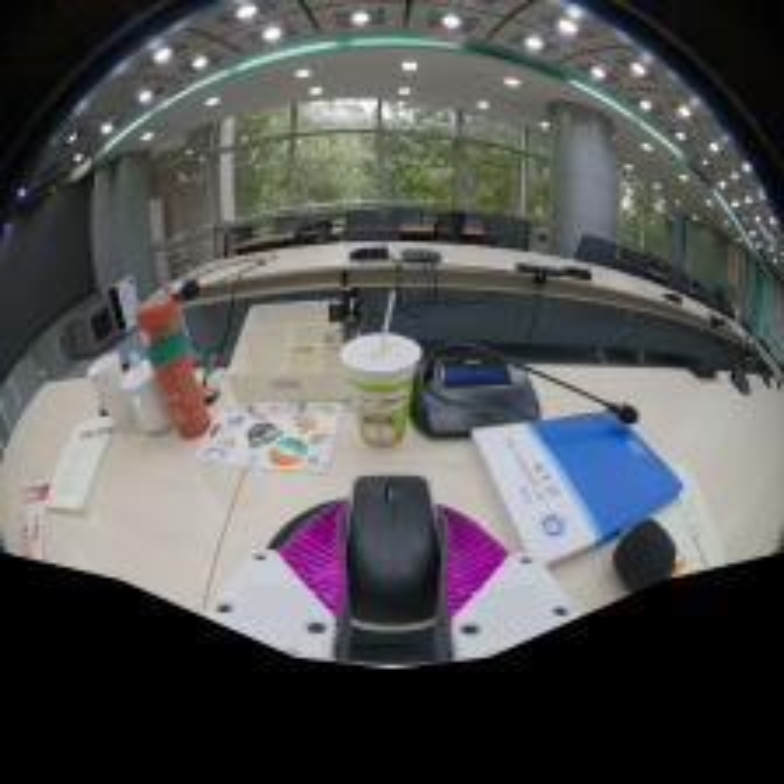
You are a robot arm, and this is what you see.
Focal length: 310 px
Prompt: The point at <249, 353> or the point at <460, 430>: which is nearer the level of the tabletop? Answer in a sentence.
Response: Of the point at <249, 353> and the point at <460, 430>, the point at <460, 430> is lower.

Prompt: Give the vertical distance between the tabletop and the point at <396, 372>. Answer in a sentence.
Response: Measured up from the tabletop, the point at <396, 372> is at 13.0 cm.

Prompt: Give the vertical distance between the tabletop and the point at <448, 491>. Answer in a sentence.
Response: Relative to the tabletop, the height of the point at <448, 491> is 0.0 cm.

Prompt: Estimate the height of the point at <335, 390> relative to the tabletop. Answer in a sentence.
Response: Measured up from the tabletop, the point at <335, 390> is at 2.3 cm.

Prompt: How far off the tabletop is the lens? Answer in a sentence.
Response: The lens's height over the tabletop is 30.0 cm.

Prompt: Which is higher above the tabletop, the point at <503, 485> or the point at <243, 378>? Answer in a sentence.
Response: Of the point at <503, 485> and the point at <243, 378>, the point at <243, 378> is higher.

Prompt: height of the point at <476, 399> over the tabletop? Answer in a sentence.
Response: Measured up from the tabletop, the point at <476, 399> is at 3.5 cm.

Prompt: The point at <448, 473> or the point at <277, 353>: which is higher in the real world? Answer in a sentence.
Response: The one that's higher is the point at <277, 353>.

